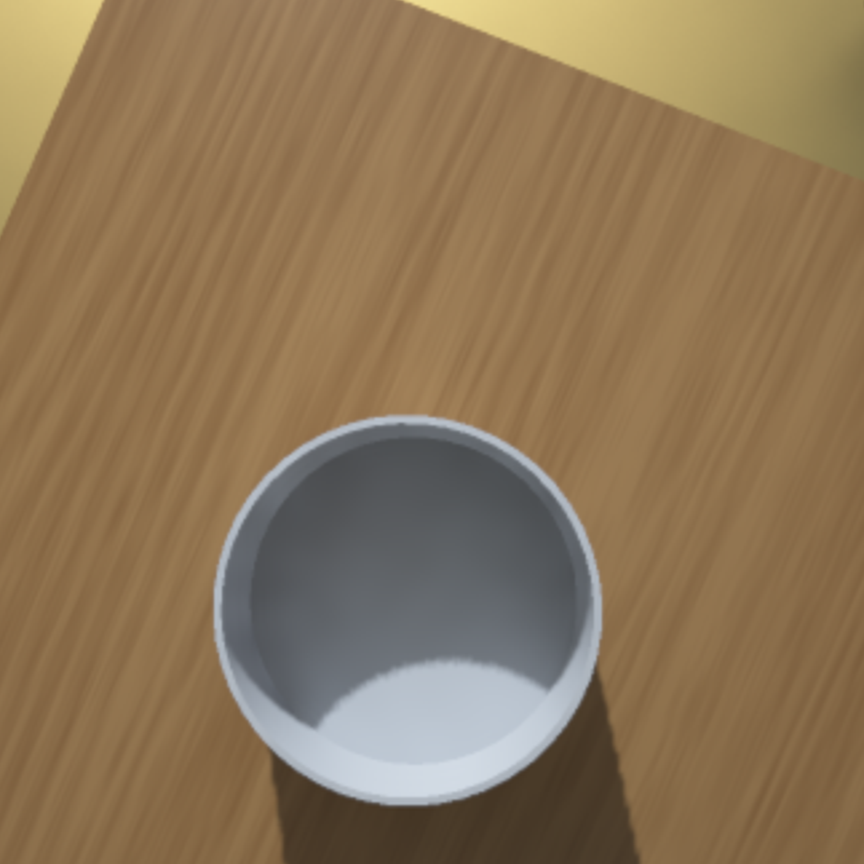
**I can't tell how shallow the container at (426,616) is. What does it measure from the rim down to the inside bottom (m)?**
0.030 meters

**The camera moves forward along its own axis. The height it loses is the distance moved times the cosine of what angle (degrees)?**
6°

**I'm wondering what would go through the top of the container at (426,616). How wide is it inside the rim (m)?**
0.074 meters

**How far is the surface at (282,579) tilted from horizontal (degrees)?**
0°

